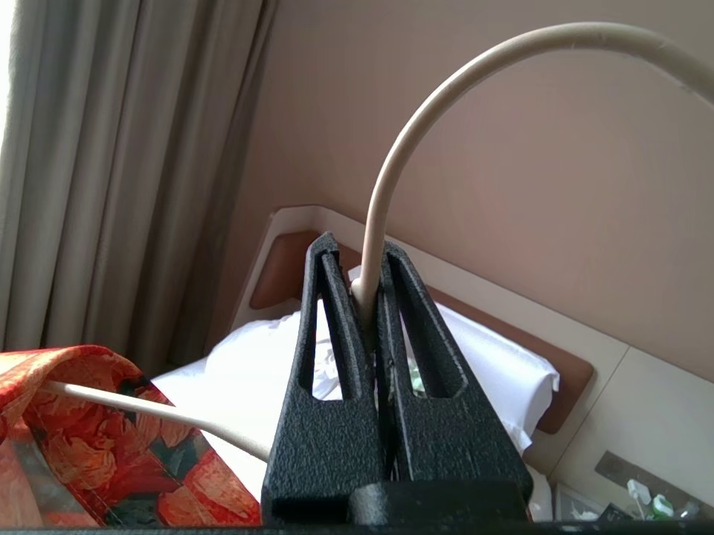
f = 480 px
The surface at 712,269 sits 1.38 m from the camera.
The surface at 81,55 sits 1.47 m from the camera.
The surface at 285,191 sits 2.07 m from the camera.
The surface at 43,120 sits 1.50 m from the camera.
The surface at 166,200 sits 1.99 m from the camera.
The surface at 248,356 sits 1.38 m from the camera.
